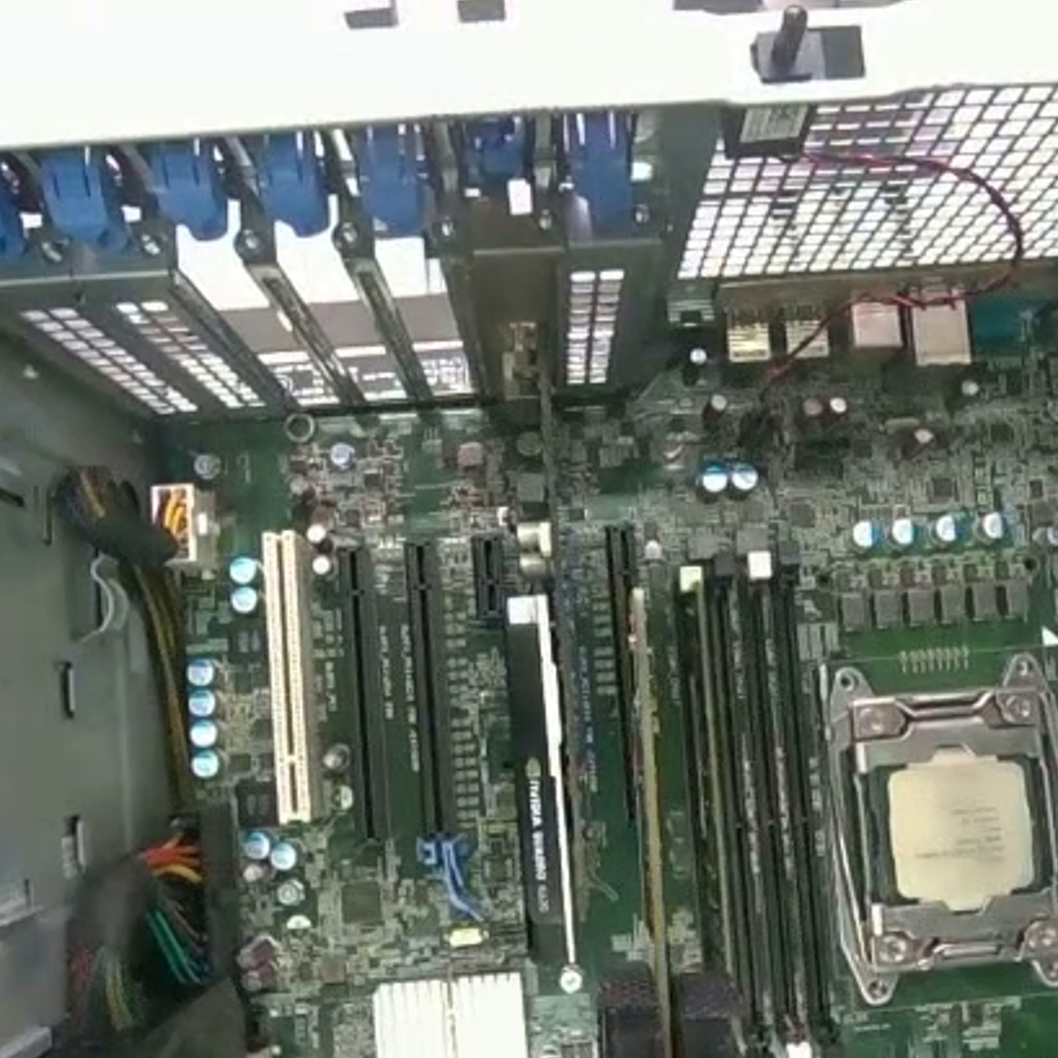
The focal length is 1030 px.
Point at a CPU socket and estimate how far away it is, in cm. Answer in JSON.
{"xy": [955, 867], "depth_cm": 30.9}
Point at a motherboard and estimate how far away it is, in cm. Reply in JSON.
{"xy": [795, 699], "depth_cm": 31.5}
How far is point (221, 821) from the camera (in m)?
0.298
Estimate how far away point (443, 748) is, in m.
0.309
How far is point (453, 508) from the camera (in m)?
0.318
